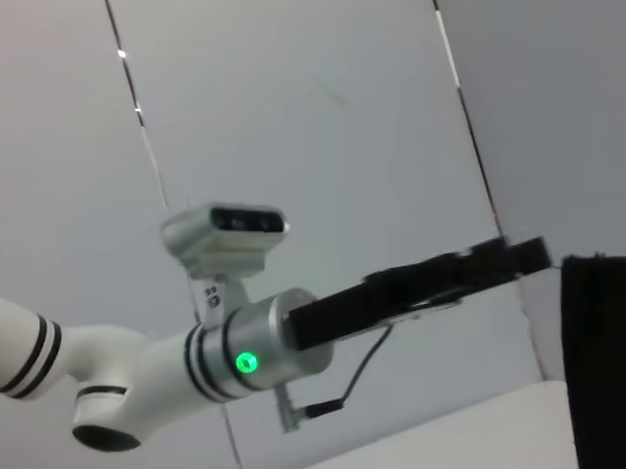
Depth reading at the pale panelled wall at (x=278, y=102)? Use millimetres. Just the number.
869
Estimate the distance from the camera to the spot at (x=35, y=53). Use millimetres. Just the number.
816
Estimate how far from the lens the spot at (x=302, y=266) is. Use millimetres. Just the number.
866
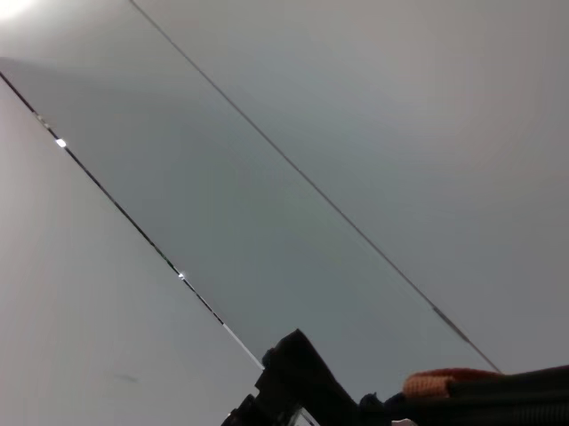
Depth reading at the spot at (x=142, y=98)? Use millimetres. Just the number.
689
Estimate the distance from the camera to the spot at (x=397, y=279). Use millimetres. Just the number.
548
Estimate how far from the lens the spot at (x=313, y=144) is. Use millimetres. Just the number.
527
